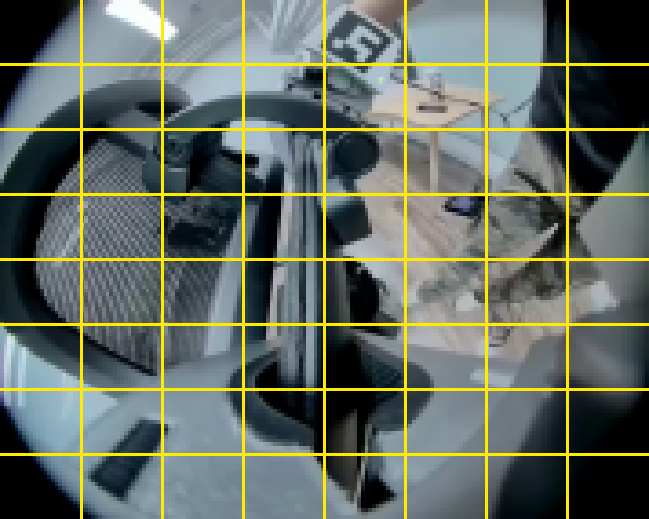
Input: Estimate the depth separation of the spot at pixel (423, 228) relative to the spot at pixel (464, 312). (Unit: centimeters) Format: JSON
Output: {"value_cm": 32.1}
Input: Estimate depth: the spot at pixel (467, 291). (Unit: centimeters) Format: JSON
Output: {"value_cm": 69.5}
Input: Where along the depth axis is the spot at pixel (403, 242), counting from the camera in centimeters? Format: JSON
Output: {"value_cm": 103.0}
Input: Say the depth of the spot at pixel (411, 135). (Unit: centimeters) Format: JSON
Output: {"value_cm": 143.9}
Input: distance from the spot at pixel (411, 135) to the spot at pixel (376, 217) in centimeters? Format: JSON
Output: {"value_cm": 136.0}
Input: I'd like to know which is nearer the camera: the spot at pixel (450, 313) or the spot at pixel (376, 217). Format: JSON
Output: {"value": "spot at pixel (450, 313)"}
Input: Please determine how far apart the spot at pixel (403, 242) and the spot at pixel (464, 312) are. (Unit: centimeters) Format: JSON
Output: {"value_cm": 60.8}
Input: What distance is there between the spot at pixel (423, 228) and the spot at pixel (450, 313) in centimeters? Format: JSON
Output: {"value_cm": 61.1}
